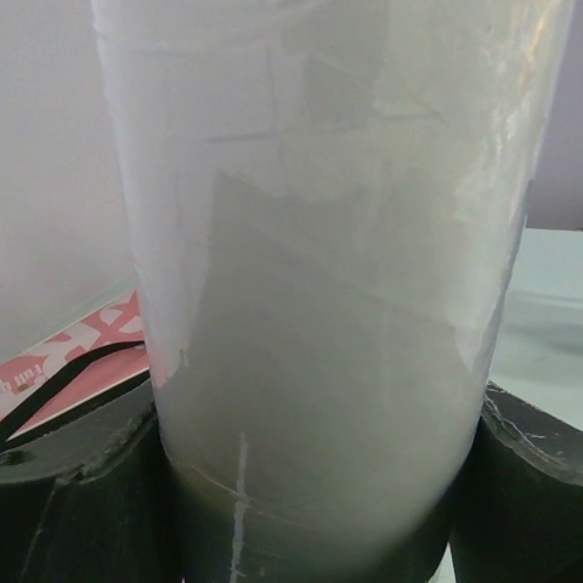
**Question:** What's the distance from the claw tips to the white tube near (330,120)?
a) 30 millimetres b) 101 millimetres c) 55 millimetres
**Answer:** b)

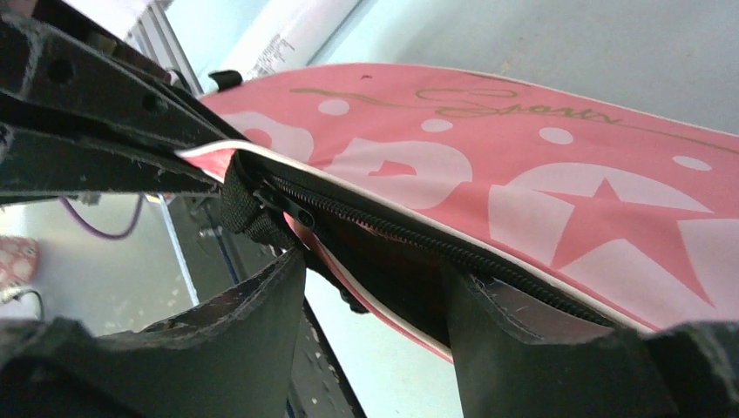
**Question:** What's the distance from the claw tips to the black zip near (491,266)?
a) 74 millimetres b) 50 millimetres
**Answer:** b)

